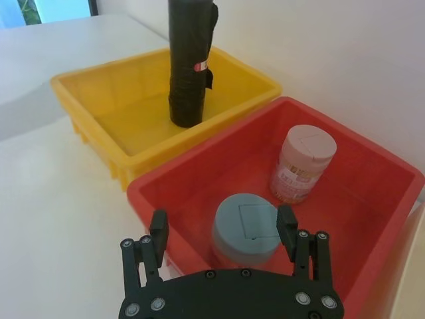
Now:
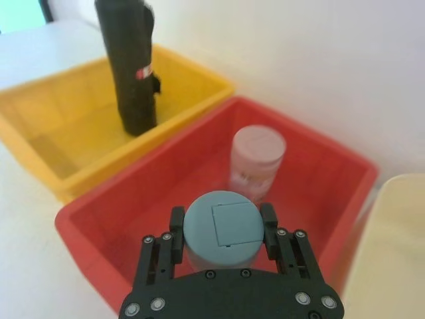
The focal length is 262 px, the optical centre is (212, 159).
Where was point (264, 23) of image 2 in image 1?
[317, 29]
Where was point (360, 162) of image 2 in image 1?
[407, 168]
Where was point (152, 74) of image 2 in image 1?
[207, 69]
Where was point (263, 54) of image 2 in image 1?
[312, 59]
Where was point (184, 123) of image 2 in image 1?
[237, 117]
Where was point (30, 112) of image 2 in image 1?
[89, 95]
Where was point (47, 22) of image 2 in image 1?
[92, 15]
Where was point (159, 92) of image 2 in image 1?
[210, 87]
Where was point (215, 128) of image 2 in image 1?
[263, 125]
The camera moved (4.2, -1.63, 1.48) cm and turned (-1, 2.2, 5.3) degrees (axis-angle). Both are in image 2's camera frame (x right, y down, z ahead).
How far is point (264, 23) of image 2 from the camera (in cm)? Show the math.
Same point in image 1: (317, 29)
Lens distortion: small
With the camera's turn undone = (317, 29) rotated by (1, -2.2, -5.3) degrees = (294, 16)
Disparity in x = 294 − 264 = 30 px
Pixels from centre = 294 − 212 = 82 px
Depth = (focal length × move right − pixels from centre × move ahead) / disparity = (262 × 4.2 − 82 × 1.48) / 30 = (1100.4 − 121.36) / 30 = 979.04 / 30 = 32.6 cm
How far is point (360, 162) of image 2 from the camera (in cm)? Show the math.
Same point in image 1: (407, 168)
Lens distortion: small
With the camera's turn undone = (407, 168) rotated by (1, -2.2, -5.3) degrees = (392, 146)
Disparity in x = 392 − 360 = 32 px
Pixels from centre = 392 − 212 = 180 px
Depth = (focal length × move right − pixels from centre × move ahead) / disparity = (262 × 4.2 − 180 × 1.48) / 32 = (1100.4 − 266.4) / 32 = 834 / 32 = 26.1 cm
